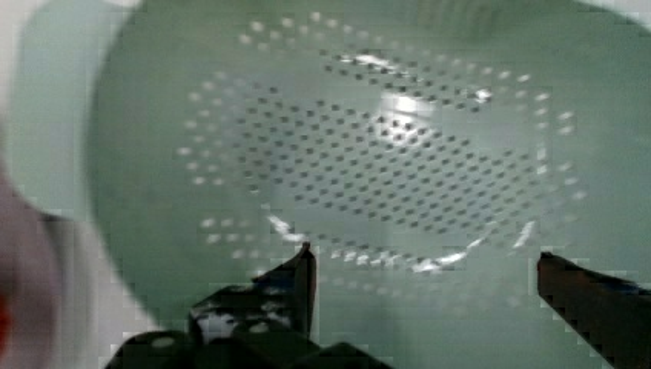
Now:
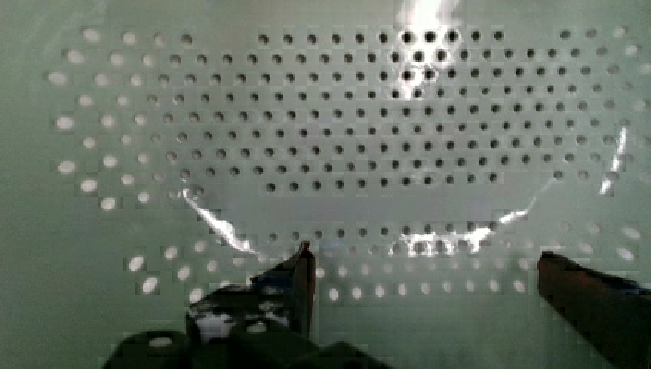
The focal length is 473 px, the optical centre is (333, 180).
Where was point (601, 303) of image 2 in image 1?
on the gripper
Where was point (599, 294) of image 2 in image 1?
on the gripper
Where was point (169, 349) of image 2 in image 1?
on the gripper
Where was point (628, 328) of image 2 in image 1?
on the gripper
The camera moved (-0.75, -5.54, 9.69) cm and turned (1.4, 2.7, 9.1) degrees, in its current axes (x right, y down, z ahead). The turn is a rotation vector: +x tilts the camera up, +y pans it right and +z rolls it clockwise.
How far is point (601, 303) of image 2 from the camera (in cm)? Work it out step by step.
In image 1: it moves with the camera, so can't triangulate
Estimated depth ≈ 13.4 cm
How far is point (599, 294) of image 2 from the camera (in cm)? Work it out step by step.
In image 1: it moves with the camera, so can't triangulate
Estimated depth ≈ 13.5 cm
